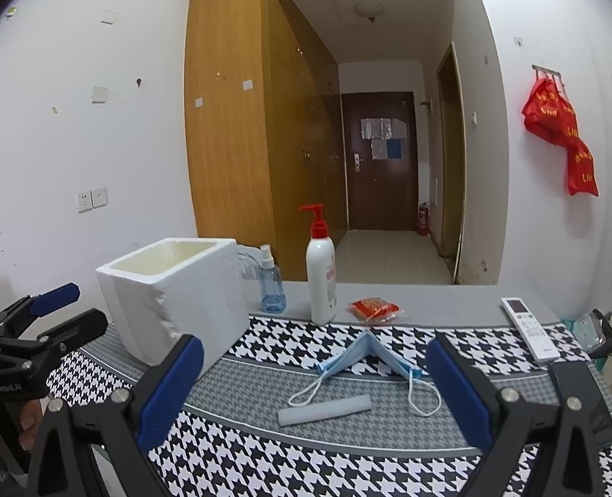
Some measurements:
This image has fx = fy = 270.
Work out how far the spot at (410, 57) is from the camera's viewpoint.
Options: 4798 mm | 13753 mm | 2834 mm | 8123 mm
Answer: 2834 mm
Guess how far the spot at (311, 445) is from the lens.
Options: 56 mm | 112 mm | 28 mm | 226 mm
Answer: 226 mm
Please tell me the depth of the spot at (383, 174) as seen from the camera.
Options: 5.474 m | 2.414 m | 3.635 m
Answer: 3.635 m
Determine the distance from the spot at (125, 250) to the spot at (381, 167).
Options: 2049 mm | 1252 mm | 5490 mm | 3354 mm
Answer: 3354 mm
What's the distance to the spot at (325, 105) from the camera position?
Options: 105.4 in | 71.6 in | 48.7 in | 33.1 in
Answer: 105.4 in
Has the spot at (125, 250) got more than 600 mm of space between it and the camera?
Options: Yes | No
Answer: Yes
